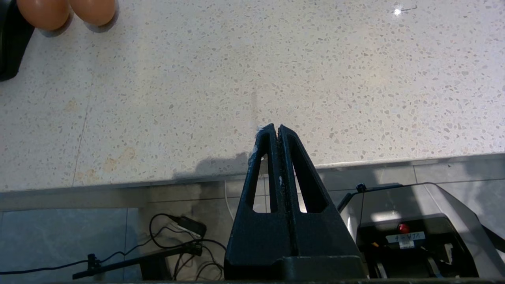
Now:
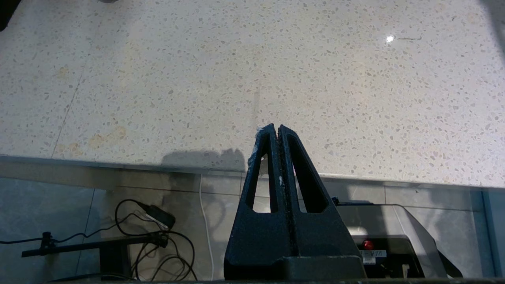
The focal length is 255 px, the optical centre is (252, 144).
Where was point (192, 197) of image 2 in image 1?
[219, 203]
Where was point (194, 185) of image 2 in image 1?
[219, 191]
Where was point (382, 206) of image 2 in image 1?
[412, 186]
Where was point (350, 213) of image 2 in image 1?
[382, 198]
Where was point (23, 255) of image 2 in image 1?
[73, 278]
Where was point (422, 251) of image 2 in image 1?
[464, 228]
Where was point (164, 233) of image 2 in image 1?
[197, 242]
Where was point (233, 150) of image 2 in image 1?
[238, 153]
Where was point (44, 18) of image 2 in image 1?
[49, 58]
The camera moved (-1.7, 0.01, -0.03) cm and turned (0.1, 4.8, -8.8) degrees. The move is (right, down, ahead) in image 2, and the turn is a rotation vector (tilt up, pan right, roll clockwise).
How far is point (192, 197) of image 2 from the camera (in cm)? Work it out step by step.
Same point in image 1: (219, 203)
Lens distortion: small
Corrected for the turn = (219, 203) rotated by (-0.1, -4.8, 8.8) degrees = (188, 197)
Shift in x = 188 - 192 = -4 px, too small to triangulate
Depth by eye ~ 112.8 cm
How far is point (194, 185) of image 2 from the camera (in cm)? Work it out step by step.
Same point in image 1: (219, 191)
Lens distortion: small
Corrected for the turn = (219, 191) rotated by (-0.1, -4.8, 8.8) degrees = (190, 185)
Shift in x = 190 - 194 = -4 px, too small to triangulate
Depth by eye ~ 113.9 cm
